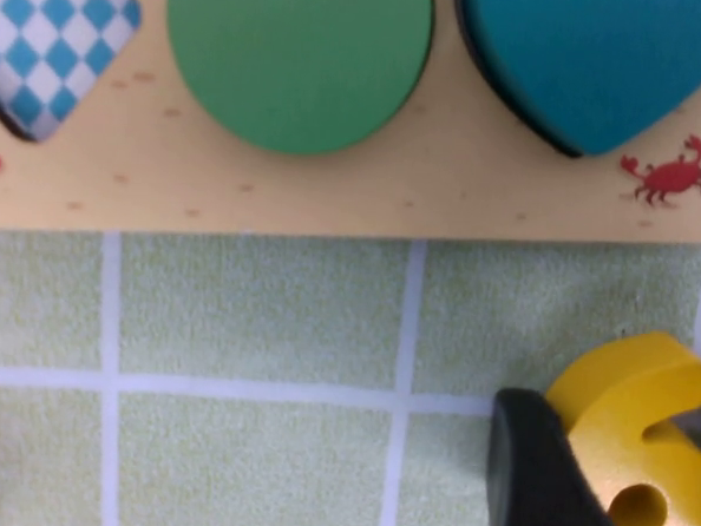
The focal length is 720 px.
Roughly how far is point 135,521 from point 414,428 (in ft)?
0.163

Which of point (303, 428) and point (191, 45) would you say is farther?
point (303, 428)

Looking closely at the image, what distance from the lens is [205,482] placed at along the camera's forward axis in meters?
0.120

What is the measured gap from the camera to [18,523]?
4.81 inches

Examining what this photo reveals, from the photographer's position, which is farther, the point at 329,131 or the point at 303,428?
the point at 303,428

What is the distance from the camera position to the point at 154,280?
0.368 ft

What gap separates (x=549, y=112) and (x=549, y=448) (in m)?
0.044

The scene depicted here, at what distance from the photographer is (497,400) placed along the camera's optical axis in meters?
0.111

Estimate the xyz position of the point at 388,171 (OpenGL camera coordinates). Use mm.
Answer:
(5, 13, -102)

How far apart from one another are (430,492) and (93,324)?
61 mm

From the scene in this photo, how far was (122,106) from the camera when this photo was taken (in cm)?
9.9

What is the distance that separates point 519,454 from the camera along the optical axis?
0.090 meters

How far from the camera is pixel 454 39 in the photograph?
97mm

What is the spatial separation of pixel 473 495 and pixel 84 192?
0.079 metres

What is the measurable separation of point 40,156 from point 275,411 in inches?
2.06

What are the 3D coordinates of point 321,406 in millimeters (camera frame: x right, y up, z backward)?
(-5, -23, -117)

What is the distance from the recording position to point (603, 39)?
92 millimetres

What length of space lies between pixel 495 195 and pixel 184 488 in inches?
2.76

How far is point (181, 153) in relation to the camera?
101 mm

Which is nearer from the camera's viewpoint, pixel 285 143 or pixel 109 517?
pixel 285 143

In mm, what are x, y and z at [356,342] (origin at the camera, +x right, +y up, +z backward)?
(1, -13, -115)
